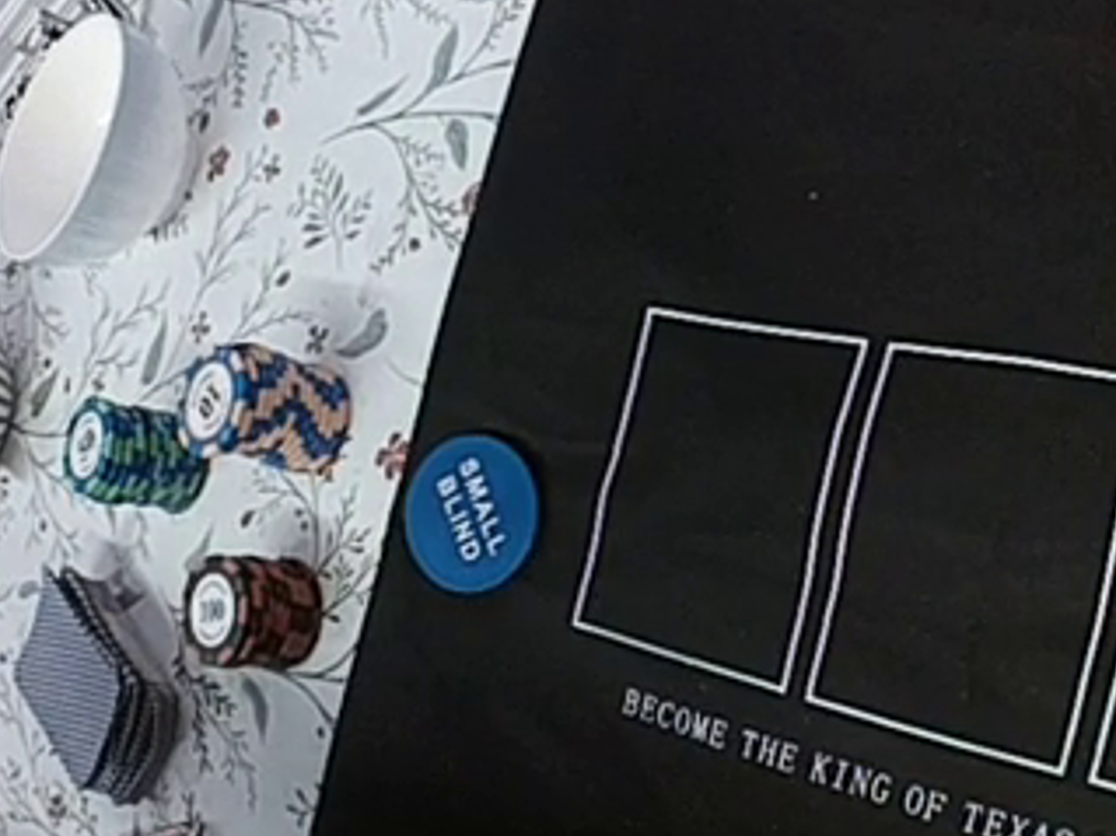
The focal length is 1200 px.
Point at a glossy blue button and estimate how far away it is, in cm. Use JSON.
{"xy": [470, 498], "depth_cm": 36.4}
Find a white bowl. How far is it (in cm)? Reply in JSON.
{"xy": [99, 155], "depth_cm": 45.7}
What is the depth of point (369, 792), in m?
0.365
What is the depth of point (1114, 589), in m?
0.257
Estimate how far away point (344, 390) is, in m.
0.426
